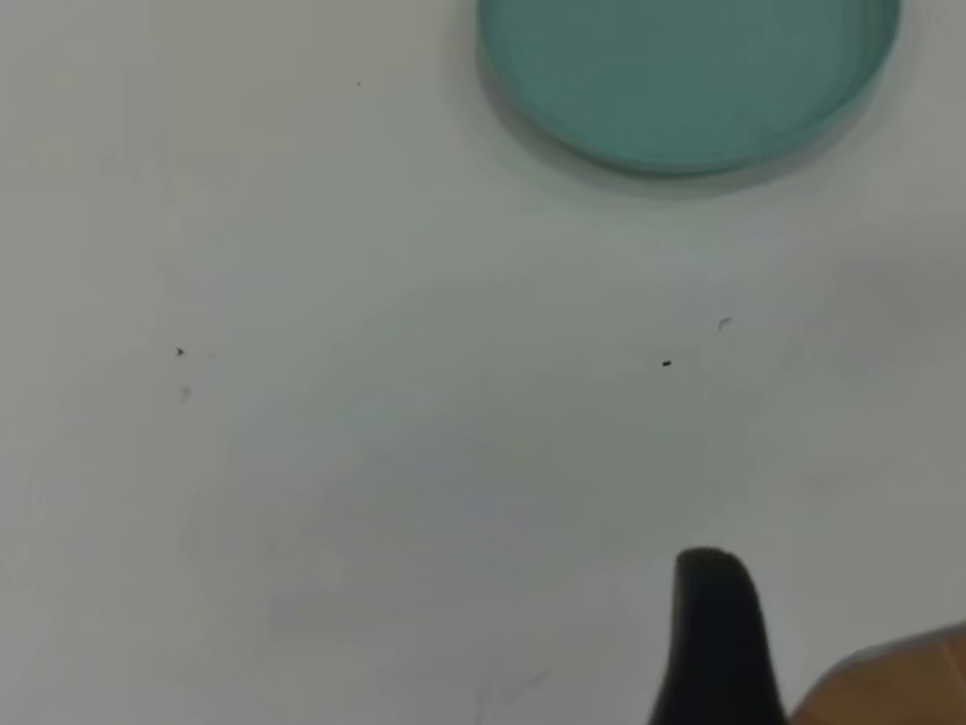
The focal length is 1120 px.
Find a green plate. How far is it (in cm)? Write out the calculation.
Position in the image: (688, 33)
Endpoints: (480, 49), (890, 49)
Size in the image = 890 − 480 = 410 px
Actual size ≈ 18.8 cm
Distance from the camera = focal length × actual size ÷ size in the image = 1120 × 18.8 ÷ 410 = 51.4 cm
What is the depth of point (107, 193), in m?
0.532
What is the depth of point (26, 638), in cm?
43.5
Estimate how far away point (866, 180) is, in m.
0.503
